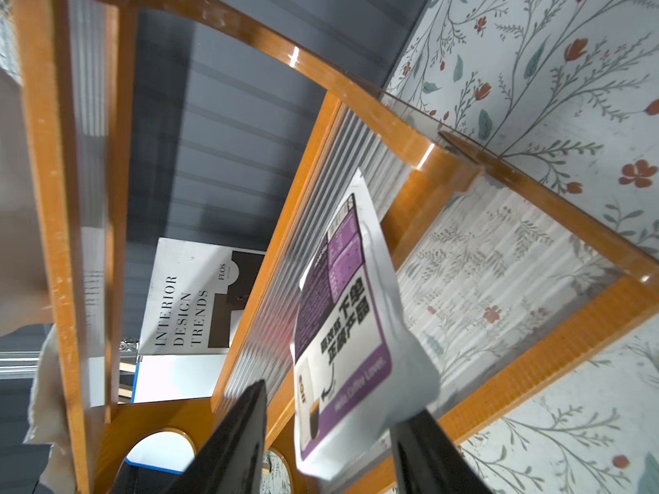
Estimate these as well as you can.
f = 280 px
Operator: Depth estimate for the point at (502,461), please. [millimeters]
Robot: 216 mm.
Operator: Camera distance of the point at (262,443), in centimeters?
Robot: 8 cm.
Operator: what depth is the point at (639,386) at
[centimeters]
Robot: 16 cm.
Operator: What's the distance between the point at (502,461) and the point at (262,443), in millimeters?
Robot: 229 mm.
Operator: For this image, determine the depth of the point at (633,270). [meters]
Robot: 0.14 m.
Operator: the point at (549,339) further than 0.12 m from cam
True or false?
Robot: True.
